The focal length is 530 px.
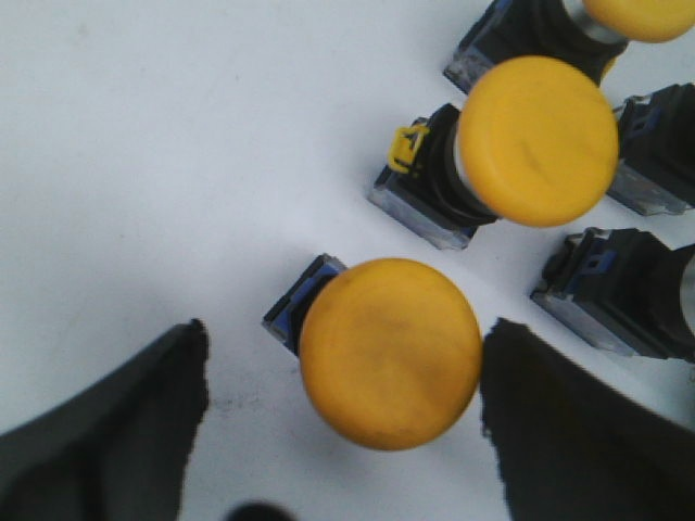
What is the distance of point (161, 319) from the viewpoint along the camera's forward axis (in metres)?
0.166

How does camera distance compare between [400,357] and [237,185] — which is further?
[237,185]

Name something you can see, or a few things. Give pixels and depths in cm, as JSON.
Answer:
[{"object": "yellow button", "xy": [390, 352], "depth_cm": 10.5}]

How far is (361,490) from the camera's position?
17.6cm

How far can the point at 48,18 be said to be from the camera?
16.6cm

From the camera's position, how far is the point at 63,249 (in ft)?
0.530

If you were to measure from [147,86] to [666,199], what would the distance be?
0.180m

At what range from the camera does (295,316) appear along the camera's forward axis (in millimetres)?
149

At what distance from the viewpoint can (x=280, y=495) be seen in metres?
0.170

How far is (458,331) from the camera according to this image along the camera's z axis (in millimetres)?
108

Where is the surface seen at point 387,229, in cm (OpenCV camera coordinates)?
(1.3, -0.2, 18.5)

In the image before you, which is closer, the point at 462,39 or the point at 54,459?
the point at 54,459

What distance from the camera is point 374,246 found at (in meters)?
0.184

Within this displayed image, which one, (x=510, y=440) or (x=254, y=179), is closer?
(x=510, y=440)

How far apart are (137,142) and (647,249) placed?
15.9 cm

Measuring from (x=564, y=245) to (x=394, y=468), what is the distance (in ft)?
0.329

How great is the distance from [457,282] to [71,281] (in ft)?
0.412

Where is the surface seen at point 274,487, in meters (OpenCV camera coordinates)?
(-0.024, 0.080, 0.170)
